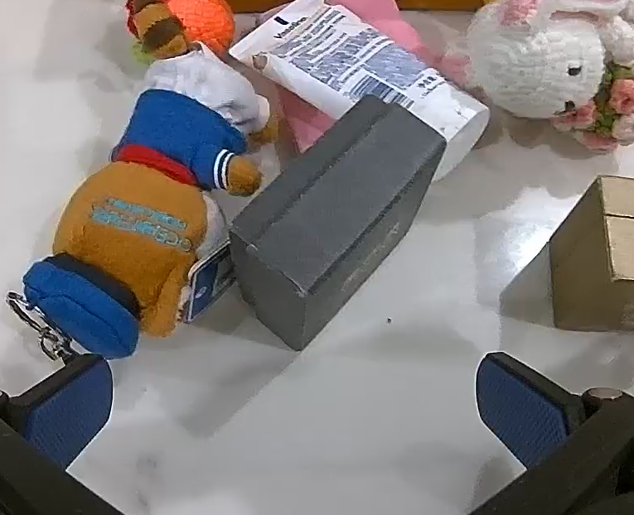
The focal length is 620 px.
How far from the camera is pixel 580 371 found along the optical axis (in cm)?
24.4

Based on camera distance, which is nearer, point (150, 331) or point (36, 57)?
point (150, 331)

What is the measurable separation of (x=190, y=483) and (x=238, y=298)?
0.078m

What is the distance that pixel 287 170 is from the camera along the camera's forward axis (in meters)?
0.192

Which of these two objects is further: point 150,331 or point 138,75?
point 138,75

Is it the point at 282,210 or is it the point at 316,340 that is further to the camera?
the point at 316,340

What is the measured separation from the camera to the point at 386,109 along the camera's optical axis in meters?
0.204

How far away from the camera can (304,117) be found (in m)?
0.268

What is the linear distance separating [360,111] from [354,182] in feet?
0.094

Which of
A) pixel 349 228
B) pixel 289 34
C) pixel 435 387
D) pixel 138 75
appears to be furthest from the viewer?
pixel 138 75

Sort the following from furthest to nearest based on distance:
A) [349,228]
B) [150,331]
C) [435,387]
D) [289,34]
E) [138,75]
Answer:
1. [138,75]
2. [289,34]
3. [435,387]
4. [150,331]
5. [349,228]

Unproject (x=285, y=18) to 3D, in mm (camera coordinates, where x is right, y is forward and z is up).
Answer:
(-15, 279, 113)

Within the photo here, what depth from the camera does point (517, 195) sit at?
0.277m

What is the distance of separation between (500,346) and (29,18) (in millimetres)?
310

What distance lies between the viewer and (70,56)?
12.03 inches

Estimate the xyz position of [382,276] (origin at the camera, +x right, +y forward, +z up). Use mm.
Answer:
(27, 259, -8)

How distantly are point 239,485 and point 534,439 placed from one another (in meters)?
0.140

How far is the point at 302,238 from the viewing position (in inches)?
7.18

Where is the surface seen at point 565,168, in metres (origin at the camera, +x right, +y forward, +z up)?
(0.122, 0.284, 0.042)

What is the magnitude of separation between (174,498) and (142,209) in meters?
0.111

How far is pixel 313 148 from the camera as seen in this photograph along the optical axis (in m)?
0.196

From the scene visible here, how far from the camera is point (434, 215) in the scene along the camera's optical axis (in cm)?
27.2

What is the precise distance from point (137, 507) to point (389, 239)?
141 millimetres
